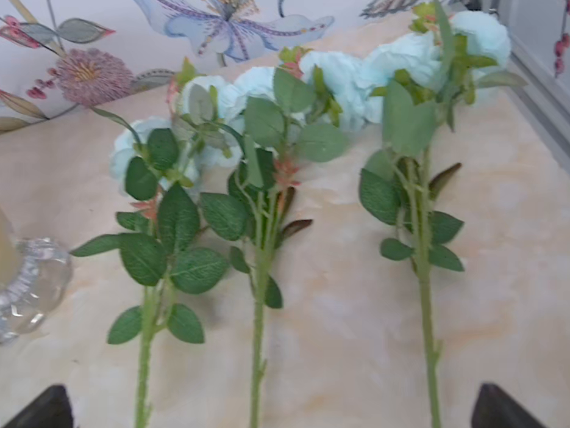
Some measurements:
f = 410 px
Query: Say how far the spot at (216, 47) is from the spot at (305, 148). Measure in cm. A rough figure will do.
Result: about 21 cm
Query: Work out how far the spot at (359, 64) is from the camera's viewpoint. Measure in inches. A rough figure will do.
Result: about 14 in
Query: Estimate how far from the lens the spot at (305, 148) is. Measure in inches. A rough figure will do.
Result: about 13 in
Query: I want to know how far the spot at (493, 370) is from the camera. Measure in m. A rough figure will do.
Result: about 0.25 m
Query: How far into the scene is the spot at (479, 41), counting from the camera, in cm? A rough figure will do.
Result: about 32 cm
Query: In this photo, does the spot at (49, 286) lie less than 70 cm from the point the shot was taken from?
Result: yes
